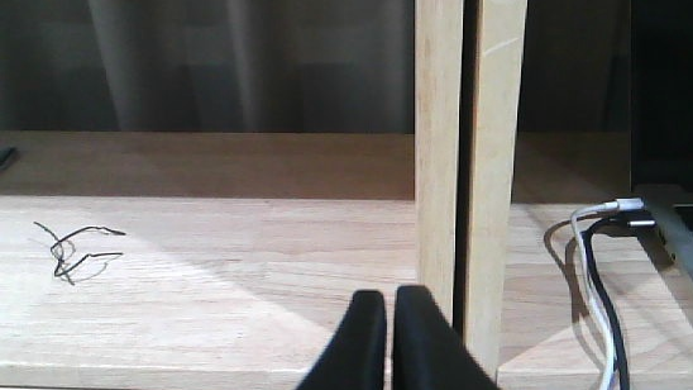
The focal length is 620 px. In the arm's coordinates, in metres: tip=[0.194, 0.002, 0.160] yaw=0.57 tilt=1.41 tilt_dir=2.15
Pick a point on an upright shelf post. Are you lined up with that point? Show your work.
Upright shelf post: pixel (496, 100)
Going straight down, the gripper lands: below the picture
Offset right in the picture ≈ 0.044 m
Offset up in the picture ≈ 0.145 m
Picture right, in the arm's axes = (cos(yaw), sin(yaw)) = (cos(0.57), sin(0.57)) = (0.842, 0.540)
Picture up, in the arm's axes = (-sin(yaw), cos(yaw)) = (-0.540, 0.842)
Move = offset right · picture right + offset up · picture up = 0.044 · (0.842, 0.540) + 0.145 · (-0.540, 0.842) = (-0.041, 0.146) m
Target = tip + move = (0.194, 0.002) + (-0.041, 0.146) = (0.153, 0.148) m
Distance to move = √((-0.041)² + 0.146²) = 0.152 m
Lined up (within 0.02 m)? 0.152 ≥ 0.02, so no
